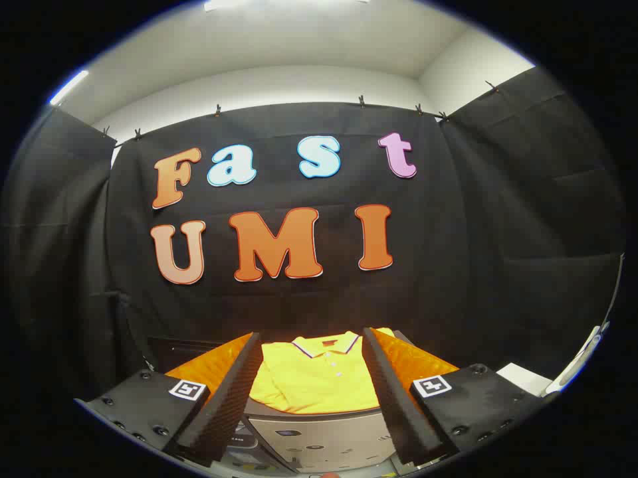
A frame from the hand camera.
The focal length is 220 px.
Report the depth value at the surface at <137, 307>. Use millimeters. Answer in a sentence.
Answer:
The depth of the surface at <137, 307> is 535 mm.
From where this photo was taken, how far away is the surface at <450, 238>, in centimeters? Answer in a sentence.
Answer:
The estimated depth of the surface at <450, 238> from the camera is 61.0 cm.
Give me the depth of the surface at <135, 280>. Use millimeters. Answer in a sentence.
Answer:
The distance from the camera to the surface at <135, 280> is 539 mm.
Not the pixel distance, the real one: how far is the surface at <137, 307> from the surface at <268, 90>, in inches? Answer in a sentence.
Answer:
From the surface at <137, 307> to the surface at <268, 90> it is 40.8 in.
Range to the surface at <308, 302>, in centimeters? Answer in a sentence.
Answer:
From the lens, the surface at <308, 302> is about 57.7 cm away.
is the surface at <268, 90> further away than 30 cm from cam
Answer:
yep
